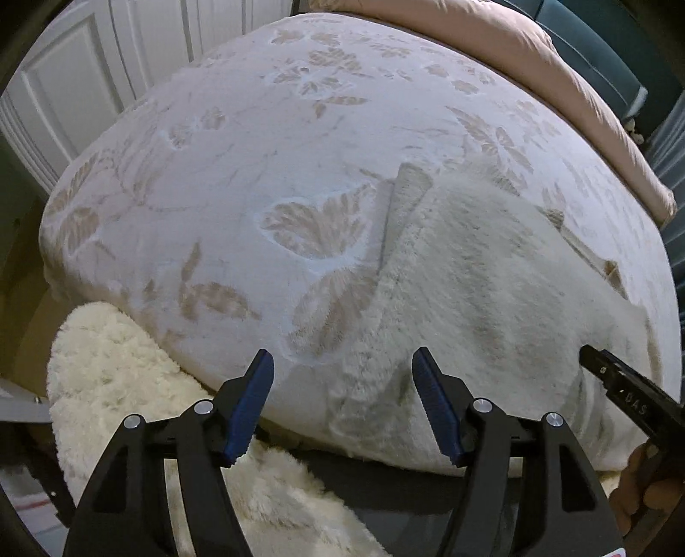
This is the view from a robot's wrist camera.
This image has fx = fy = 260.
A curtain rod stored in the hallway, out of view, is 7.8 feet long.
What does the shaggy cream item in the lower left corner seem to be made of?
Fluffy fleece or faux fur

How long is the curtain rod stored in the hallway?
The curtain rod is 7.8 feet long.

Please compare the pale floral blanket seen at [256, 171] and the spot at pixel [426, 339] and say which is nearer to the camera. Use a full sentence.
Comparing how far the pale floral blanket seen at [256, 171] and the spot at pixel [426, 339] are from the camera, the nearer is the spot at pixel [426, 339].

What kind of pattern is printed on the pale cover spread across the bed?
Leaves and floral sprigs

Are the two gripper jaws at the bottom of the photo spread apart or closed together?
Spread apart

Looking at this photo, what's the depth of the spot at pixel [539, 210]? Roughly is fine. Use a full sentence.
From the lens, the spot at pixel [539, 210] is about 23 centimeters away.

